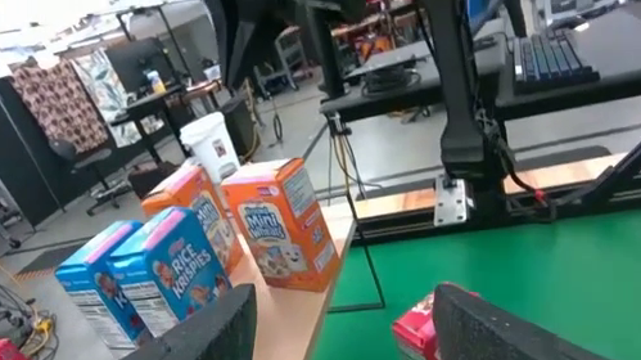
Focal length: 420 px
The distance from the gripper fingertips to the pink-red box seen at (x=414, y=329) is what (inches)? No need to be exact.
10 inches

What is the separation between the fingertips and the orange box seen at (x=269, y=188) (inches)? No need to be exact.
10 inches

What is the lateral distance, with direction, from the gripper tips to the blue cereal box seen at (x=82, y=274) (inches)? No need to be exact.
7 inches to the left

